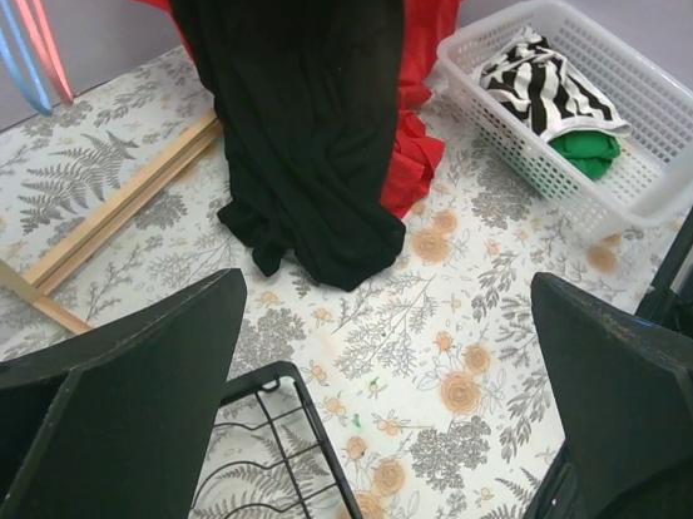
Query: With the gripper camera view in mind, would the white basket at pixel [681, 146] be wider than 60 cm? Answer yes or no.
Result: no
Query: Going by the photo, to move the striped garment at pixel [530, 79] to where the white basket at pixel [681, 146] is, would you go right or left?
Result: right
